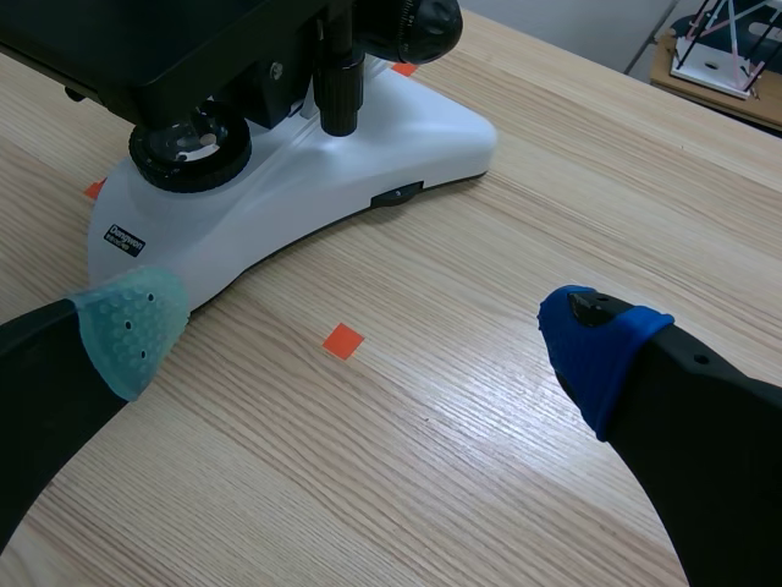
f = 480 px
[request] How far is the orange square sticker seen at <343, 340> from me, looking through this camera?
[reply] 0.307 metres
